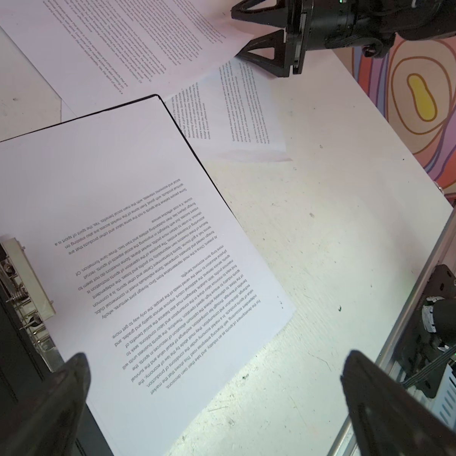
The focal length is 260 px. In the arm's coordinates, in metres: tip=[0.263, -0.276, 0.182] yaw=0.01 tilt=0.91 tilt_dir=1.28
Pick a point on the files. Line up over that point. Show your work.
Files: pixel (123, 220)
Going straight down, the gripper lands at: (148, 351)
Offset right in the picture ≈ -0.037 m
Offset up in the picture ≈ 0.117 m
Picture right, in the arm's axes = (cos(yaw), sin(yaw)) = (cos(0.01), sin(0.01)) = (1.000, 0.010)
Picture up, in the arm's axes = (-sin(yaw), cos(yaw)) = (-0.010, 1.000)
Move = offset right · picture right + offset up · picture up = -0.037 · (1.000, 0.010) + 0.117 · (-0.010, 1.000) = (-0.038, 0.117) m
Target = tip + move = (0.263, -0.276) + (-0.038, 0.117) = (0.225, -0.159) m
Distance to move = √((-0.038)² + 0.117²) = 0.123 m
Lined up before the move (within 0.02 m)? 0.123 ≥ 0.02, so no
